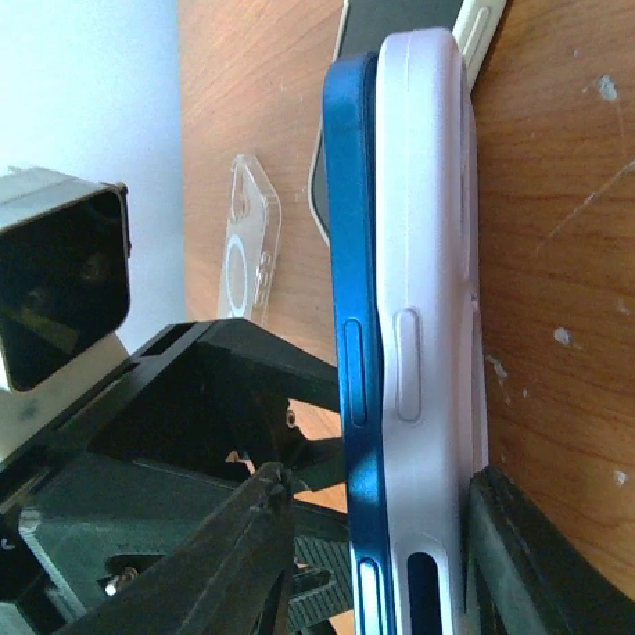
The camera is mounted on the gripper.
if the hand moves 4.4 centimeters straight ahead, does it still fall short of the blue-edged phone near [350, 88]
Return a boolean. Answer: False
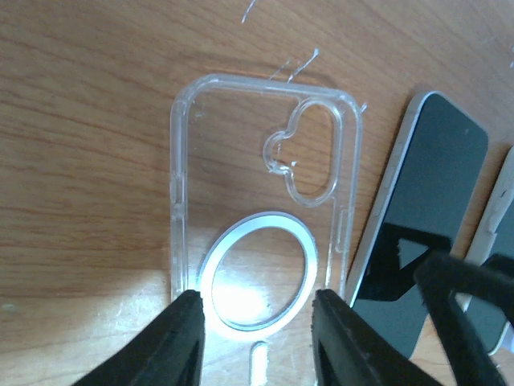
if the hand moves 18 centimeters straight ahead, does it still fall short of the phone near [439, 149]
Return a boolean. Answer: False
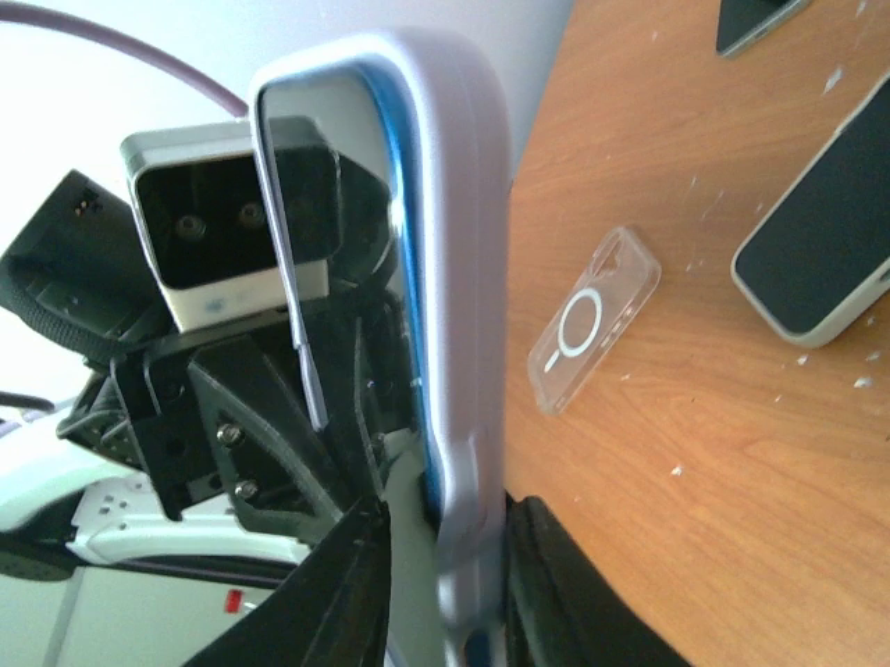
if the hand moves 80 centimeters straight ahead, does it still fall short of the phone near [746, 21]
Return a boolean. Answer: False
